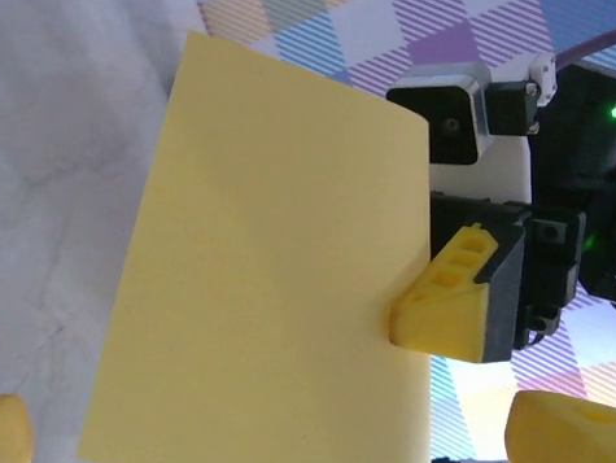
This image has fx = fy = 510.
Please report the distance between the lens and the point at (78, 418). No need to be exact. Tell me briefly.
It's roughly 10 in from the lens.

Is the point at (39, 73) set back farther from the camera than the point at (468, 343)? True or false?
true

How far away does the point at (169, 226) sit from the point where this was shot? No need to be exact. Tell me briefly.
Looks like 7 in.

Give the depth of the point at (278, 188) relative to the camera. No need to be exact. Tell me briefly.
The camera is 7 in from the point at (278, 188).

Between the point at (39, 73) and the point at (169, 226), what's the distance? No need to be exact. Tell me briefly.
Approximately 8 in.

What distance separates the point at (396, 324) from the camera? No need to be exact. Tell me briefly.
It's about 8 in away.

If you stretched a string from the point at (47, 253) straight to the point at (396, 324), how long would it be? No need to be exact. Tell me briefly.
They're about 8 in apart.

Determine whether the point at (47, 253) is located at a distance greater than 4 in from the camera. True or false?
true

